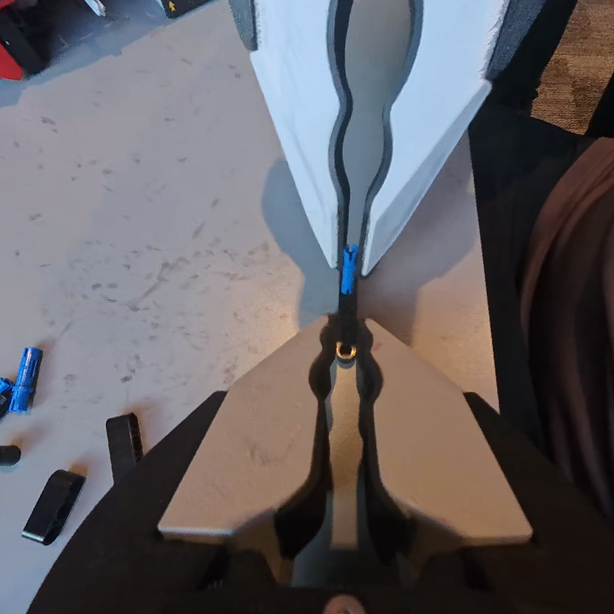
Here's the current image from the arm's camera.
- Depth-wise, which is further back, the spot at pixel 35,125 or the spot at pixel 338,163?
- The spot at pixel 35,125
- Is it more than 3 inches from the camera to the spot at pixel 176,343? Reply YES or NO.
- YES
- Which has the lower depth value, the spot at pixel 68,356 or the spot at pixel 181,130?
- The spot at pixel 68,356
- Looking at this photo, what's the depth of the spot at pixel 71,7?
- Roughly 8.7 inches
